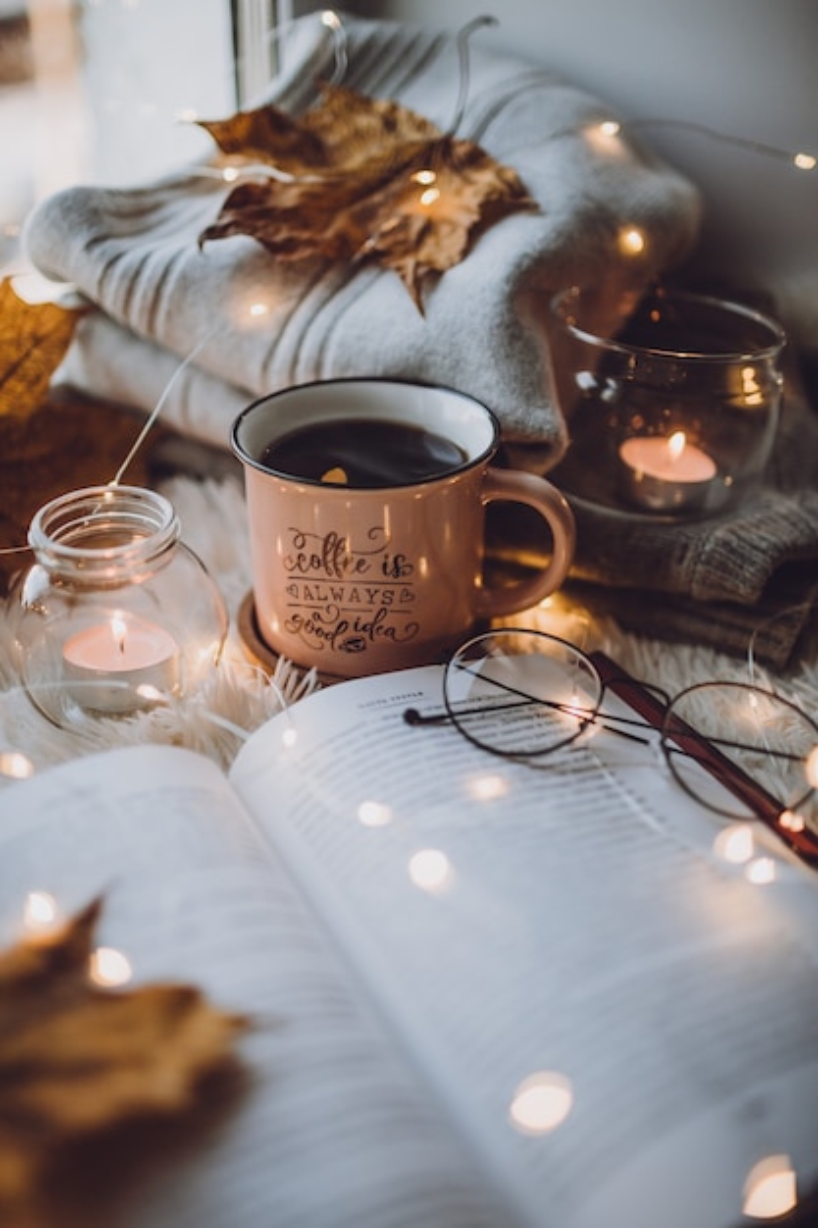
So how far away from us is the brown autumn leaf at (361, 185) in this picture? Answer in a sentence. The range from the camera to the brown autumn leaf at (361, 185) is 604 mm.
How much distance separates the camera from the round glass candle holder at (112, 607)? Answer in a sentence. From the lens, the round glass candle holder at (112, 607) is about 544 mm away.
The spot at pixel (618, 893) and the tealight candle at (120, 664): which one is nearer to the camera? Answer in a sentence. Of the spot at pixel (618, 893) and the tealight candle at (120, 664), the shallower in depth is the spot at pixel (618, 893).
please estimate depth for the eyeglass lens at (520, 693)
Answer in a sentence. Relative to the camera, the eyeglass lens at (520, 693) sits at a depth of 508 mm.
depth of the pink ceramic mug
Answer in a sentence. The distance from the camera to the pink ceramic mug comes out to 493 mm.
Which one's further back, the spot at pixel (26, 1017) or the spot at pixel (591, 375)? Answer in a sentence. Of the spot at pixel (26, 1017) and the spot at pixel (591, 375), the one sitting further away is the spot at pixel (591, 375).
Estimate the distance between the camera and the spot at pixel (116, 846). Answer in a sentence. Relative to the camera, the spot at pixel (116, 846) sits at a depth of 444 mm.
